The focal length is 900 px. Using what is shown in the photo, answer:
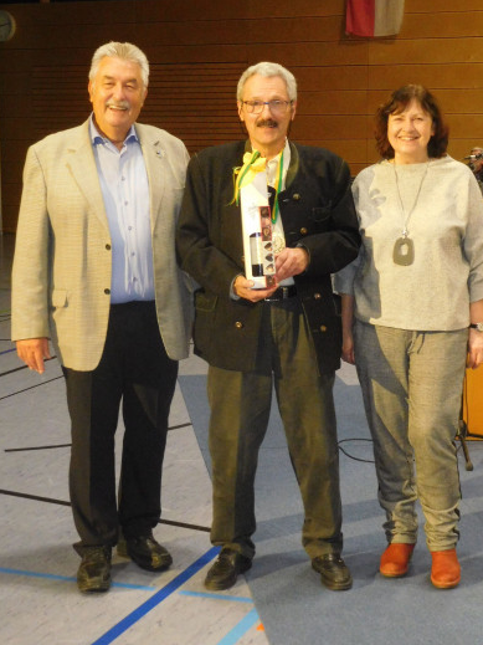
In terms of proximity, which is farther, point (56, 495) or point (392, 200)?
point (56, 495)

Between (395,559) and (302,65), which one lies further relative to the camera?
(302,65)

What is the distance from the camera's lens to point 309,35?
43.1ft

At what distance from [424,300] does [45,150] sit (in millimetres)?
1175

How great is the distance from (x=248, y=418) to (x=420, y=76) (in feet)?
36.8

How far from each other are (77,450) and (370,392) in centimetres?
91

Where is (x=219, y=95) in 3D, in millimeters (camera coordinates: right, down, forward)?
(-338, -3422, 13718)

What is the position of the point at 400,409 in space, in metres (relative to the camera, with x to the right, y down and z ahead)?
(0.48, 0.26, 2.75)

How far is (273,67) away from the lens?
2.52 metres

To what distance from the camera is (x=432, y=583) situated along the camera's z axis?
8.80 ft

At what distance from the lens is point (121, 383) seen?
108 inches

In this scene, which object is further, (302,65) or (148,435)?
(302,65)

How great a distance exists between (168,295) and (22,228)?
46cm

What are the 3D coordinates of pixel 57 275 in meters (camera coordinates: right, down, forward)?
(-0.54, -0.14, 2.65)

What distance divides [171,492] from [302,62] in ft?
35.3

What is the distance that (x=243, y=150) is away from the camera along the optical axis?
262 centimetres

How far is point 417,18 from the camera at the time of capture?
41.8ft

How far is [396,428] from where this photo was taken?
275cm

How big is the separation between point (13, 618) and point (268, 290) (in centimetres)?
115

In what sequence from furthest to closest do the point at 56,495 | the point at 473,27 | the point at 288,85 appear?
the point at 473,27
the point at 56,495
the point at 288,85

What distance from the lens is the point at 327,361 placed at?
260 centimetres

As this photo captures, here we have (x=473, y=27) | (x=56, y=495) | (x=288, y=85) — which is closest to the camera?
(x=288, y=85)

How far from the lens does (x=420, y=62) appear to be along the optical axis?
12858 millimetres
